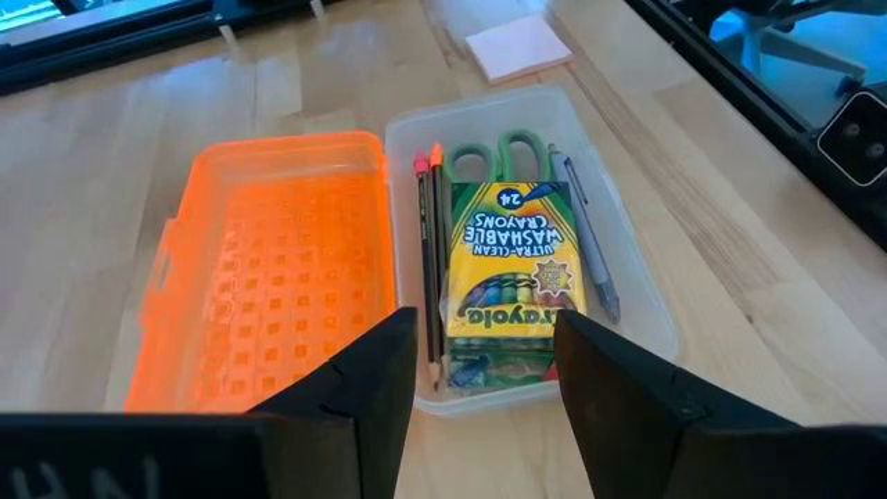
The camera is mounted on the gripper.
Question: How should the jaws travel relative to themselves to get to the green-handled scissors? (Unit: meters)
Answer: right: 0.028 m, up: 0.007 m and forward: 0.232 m

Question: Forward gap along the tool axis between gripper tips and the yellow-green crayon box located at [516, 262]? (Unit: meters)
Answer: 0.129 m

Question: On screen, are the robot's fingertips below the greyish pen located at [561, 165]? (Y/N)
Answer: Y

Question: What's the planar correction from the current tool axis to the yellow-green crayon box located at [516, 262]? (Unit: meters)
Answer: right: 0.026 m and down: 0.031 m

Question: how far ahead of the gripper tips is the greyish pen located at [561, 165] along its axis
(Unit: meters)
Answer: 0.219 m

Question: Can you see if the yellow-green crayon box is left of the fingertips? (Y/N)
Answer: N

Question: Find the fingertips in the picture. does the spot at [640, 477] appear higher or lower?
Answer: lower

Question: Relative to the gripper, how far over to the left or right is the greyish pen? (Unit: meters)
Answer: right: 0.069 m

